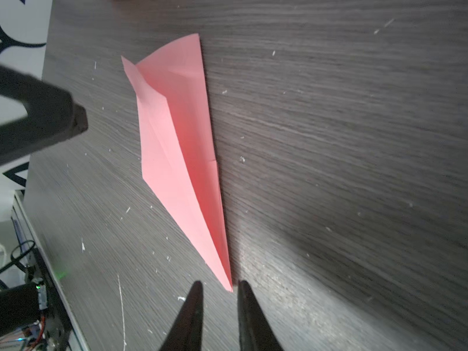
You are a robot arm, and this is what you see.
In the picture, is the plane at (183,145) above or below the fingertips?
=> Above.
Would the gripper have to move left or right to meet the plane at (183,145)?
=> Left.
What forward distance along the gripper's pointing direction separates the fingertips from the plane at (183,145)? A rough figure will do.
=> 10 cm.
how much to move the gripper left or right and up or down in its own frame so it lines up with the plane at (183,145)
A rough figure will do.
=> Left: 3 cm, then up: 4 cm.
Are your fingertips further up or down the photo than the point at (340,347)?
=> Up.
